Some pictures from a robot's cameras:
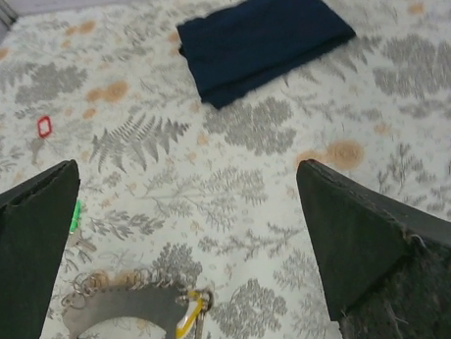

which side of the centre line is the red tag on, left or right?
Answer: left
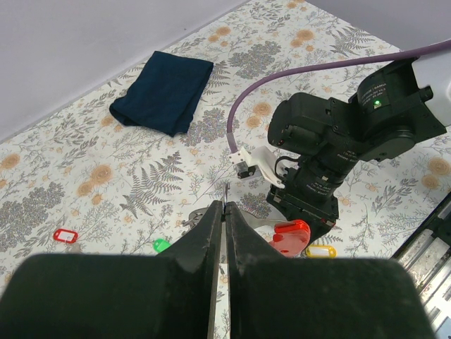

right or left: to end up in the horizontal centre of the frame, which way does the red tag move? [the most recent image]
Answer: right
